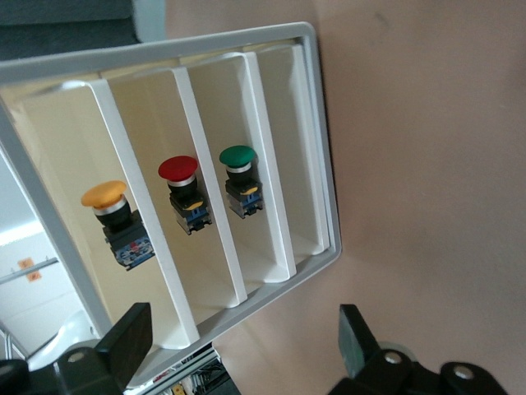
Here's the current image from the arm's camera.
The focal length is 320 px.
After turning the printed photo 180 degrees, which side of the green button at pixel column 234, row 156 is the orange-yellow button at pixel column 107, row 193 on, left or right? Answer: Right.
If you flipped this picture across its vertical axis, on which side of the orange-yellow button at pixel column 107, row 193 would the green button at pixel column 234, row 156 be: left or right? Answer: Left.
